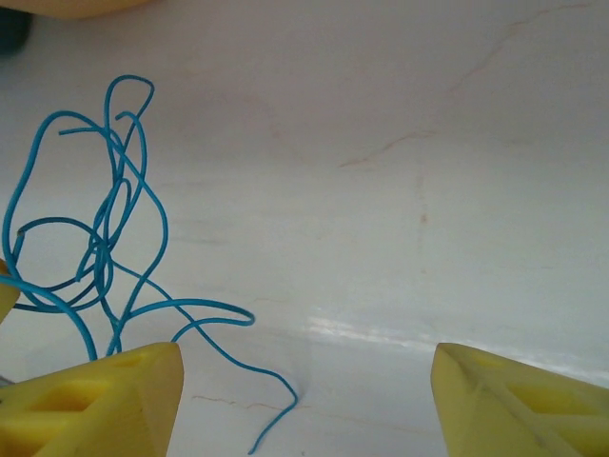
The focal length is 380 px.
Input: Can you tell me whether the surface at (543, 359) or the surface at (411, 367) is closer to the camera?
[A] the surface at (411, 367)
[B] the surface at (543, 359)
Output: B
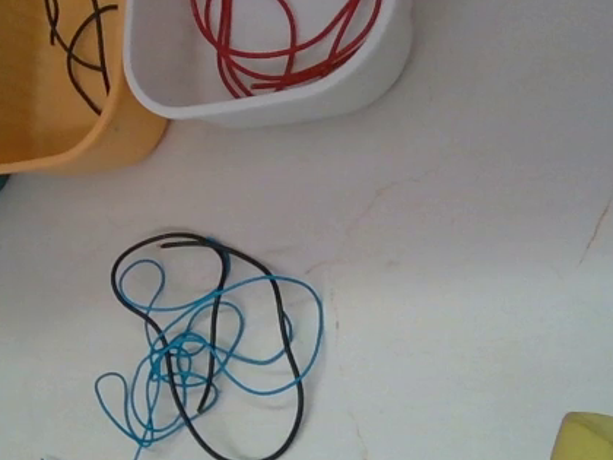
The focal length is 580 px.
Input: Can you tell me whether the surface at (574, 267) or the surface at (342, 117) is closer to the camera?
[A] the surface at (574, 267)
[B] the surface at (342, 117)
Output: A
